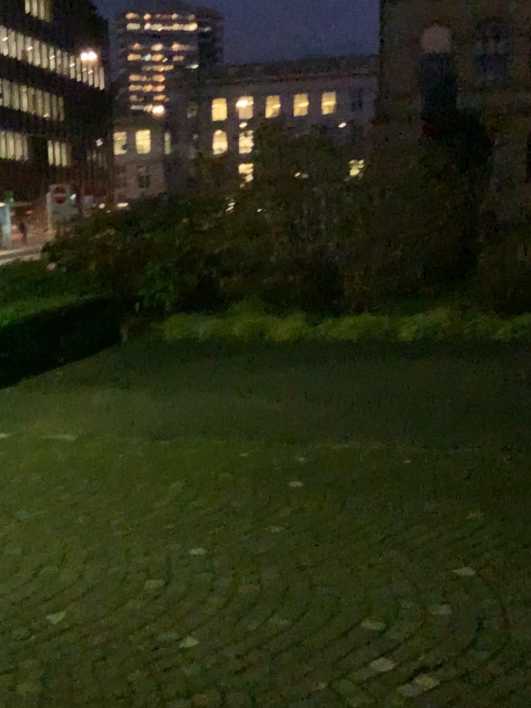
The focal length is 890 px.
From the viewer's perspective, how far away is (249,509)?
15.7ft

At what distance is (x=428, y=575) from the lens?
387 centimetres

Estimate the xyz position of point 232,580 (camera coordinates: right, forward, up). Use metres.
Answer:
(-0.14, 3.85, -1.00)

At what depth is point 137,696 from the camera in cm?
291

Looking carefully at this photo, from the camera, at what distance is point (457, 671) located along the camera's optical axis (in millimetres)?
3042

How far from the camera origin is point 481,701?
112 inches

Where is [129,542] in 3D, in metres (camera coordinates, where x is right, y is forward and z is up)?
(-0.67, 4.31, -0.94)

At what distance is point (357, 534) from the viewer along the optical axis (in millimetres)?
4391

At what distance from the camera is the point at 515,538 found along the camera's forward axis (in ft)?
14.0

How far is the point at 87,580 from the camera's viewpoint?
3872 mm

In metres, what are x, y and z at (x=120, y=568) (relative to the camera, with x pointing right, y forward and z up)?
(-0.66, 4.00, -0.98)

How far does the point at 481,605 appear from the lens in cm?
357
